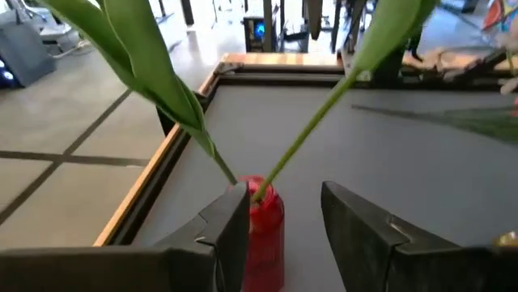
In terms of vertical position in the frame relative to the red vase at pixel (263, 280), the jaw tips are further up.
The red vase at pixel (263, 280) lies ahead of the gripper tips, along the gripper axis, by 8 cm.
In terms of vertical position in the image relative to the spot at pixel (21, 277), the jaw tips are further up.
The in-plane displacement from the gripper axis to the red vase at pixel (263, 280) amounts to 1 cm to the left and 13 cm down.
